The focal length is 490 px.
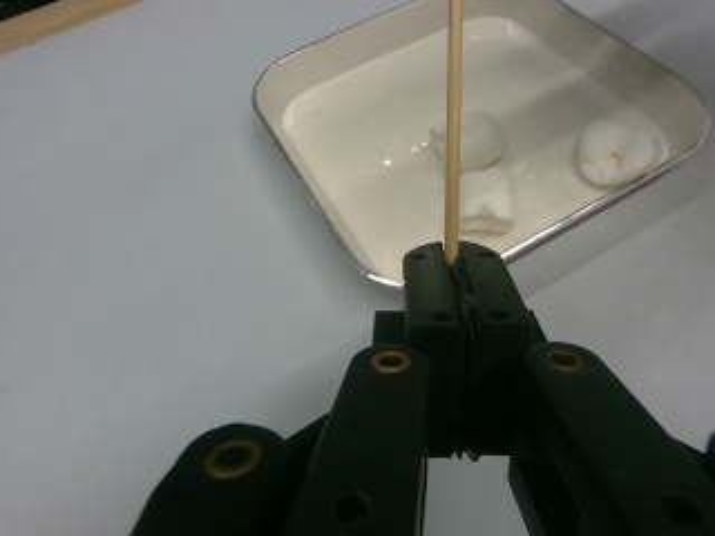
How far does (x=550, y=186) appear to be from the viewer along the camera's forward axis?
0.612 feet

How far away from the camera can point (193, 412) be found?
6.61 inches

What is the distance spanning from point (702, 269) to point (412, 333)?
13.8 centimetres

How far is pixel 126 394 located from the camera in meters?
0.18

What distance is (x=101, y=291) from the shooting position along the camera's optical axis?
204 millimetres

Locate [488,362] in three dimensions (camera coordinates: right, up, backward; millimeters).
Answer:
(21, -15, -75)

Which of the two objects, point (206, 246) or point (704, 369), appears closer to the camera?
point (704, 369)

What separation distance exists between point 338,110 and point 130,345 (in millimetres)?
136

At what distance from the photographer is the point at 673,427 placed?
0.13m

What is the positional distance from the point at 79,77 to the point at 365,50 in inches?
6.70

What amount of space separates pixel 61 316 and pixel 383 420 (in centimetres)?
18.4

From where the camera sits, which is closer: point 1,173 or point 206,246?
point 206,246

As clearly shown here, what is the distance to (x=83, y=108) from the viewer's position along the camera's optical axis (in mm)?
276

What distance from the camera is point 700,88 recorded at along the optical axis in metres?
0.20

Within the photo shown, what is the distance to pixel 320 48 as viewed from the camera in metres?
0.24

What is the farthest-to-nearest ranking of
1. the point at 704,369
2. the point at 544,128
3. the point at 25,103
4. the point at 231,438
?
the point at 25,103 → the point at 544,128 → the point at 704,369 → the point at 231,438

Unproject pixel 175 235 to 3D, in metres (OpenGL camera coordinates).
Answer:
(-0.076, 0.014, -0.212)

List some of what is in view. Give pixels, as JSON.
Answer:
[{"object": "thin wooden skewer", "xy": [450, 110]}]
